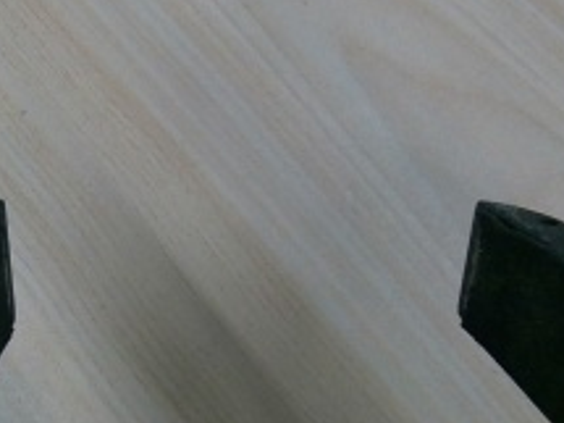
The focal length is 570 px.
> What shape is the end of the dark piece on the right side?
Blocky and angular, with a slanted lower edge
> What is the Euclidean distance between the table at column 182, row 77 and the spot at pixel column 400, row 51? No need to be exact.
Approximately 59mm
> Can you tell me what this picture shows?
It's a close-up view of a pale, wood-grained surface with dark gripper fingers poking in at the left and right edges and nothing between them.
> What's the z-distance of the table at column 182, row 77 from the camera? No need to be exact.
Approximately 149mm
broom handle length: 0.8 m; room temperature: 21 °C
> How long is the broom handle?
0.8 m
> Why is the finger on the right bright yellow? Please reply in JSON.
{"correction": "The finger on the right is not bright yellow", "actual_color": "black"}
